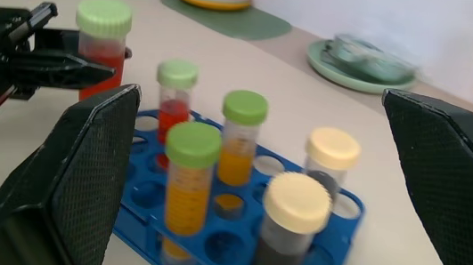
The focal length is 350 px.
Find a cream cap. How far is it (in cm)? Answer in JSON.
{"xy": [297, 203], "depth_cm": 18.5}
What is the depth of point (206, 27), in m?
0.738
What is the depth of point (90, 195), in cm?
6.8
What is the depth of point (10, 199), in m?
0.055
